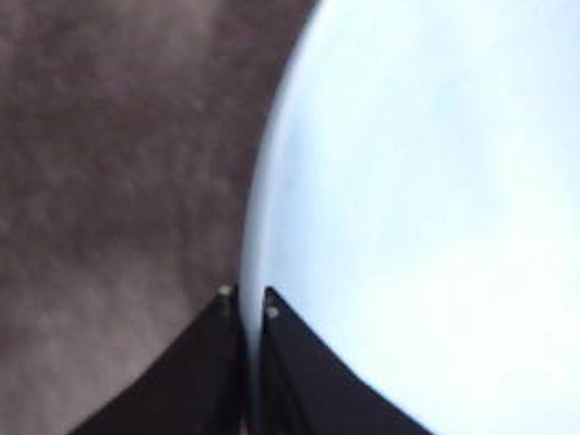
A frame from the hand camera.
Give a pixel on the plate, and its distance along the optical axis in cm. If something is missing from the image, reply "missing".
(500,129), 17.0 cm
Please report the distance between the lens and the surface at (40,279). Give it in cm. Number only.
14.8
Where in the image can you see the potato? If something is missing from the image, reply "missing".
missing
